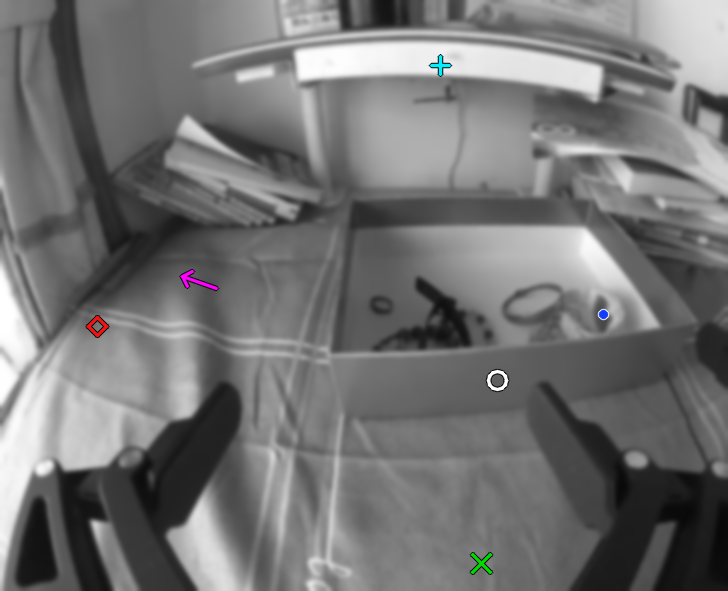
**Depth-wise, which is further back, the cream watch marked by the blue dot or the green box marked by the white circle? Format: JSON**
{"estimate": "cream watch"}

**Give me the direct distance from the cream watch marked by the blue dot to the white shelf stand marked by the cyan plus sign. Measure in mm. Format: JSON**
{"estimate_mm": 246}

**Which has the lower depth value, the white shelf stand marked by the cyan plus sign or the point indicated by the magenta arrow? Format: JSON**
{"estimate": "white shelf stand marked by the cyan plus sign"}

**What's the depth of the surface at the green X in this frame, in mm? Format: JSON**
{"estimate_mm": 153}

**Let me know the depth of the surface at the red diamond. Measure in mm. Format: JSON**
{"estimate_mm": 335}

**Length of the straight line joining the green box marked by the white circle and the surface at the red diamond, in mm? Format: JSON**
{"estimate_mm": 425}

